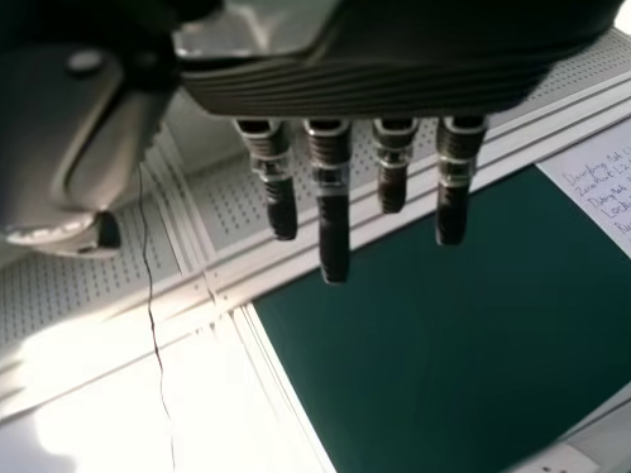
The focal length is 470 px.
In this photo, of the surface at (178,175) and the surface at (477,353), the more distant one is the surface at (178,175).
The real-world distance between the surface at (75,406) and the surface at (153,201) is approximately 47.4 cm.
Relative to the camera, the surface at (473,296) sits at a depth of 78.2 cm.
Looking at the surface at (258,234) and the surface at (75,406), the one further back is the surface at (258,234).
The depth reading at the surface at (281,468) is 67.9 cm.
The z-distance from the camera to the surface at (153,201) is 104.5 cm.
